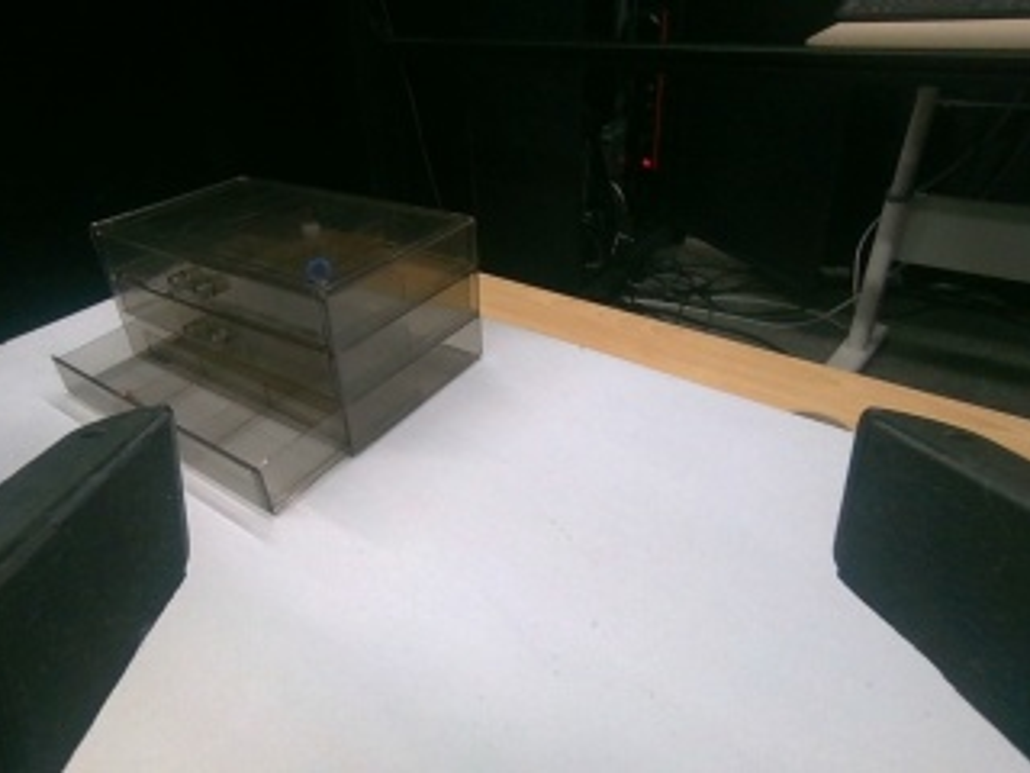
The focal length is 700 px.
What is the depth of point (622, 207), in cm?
207.9
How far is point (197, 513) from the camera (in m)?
0.379
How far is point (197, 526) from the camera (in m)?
0.371
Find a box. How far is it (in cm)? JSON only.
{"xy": [291, 297], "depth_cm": 37.4}
